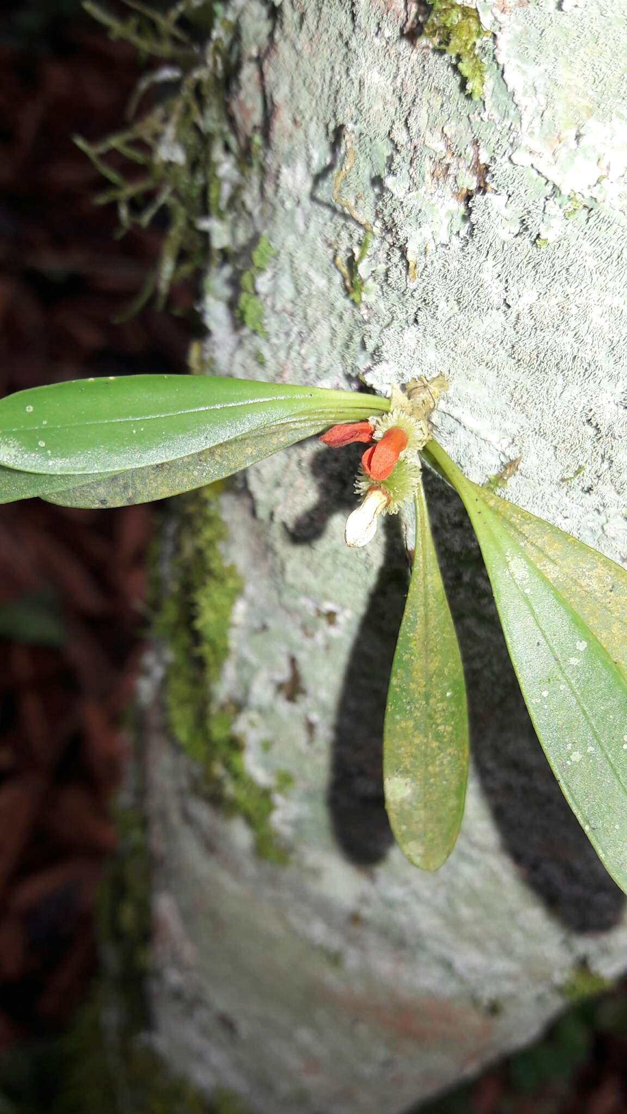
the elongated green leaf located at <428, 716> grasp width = 1.5 cm
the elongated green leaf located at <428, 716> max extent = 7.5 cm
